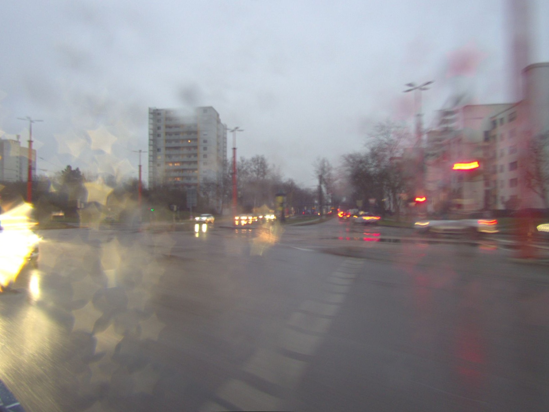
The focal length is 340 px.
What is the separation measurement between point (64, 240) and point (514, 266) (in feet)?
67.3

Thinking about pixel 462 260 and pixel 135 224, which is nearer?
pixel 462 260

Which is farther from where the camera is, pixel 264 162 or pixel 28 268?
pixel 264 162

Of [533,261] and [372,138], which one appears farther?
[372,138]

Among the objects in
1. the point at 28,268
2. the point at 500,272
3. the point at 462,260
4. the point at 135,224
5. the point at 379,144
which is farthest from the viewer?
the point at 135,224

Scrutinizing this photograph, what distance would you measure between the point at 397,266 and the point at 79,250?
39.3 feet

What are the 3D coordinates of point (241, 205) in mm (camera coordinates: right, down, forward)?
(-4360, -66, 44508)

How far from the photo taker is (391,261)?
32.8 feet

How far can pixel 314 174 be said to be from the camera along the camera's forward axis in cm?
7050

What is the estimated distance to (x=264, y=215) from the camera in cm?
7213

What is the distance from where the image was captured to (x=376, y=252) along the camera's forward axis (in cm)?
1191

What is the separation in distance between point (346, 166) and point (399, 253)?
5336cm

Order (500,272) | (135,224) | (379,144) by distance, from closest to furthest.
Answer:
(500,272), (379,144), (135,224)

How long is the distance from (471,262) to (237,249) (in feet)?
25.9

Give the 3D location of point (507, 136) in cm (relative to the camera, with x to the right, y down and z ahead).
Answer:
(4052, -1179, 6173)

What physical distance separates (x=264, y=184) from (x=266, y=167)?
362cm

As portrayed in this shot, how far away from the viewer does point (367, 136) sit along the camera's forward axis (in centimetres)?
5445

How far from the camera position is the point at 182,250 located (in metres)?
13.3

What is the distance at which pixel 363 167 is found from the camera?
55.9 meters

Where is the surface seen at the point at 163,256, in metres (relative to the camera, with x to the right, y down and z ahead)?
(-3.68, 1.65, 11.23)

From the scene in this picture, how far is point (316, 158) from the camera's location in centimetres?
6948

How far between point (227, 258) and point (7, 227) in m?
7.06

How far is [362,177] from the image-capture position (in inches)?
2033
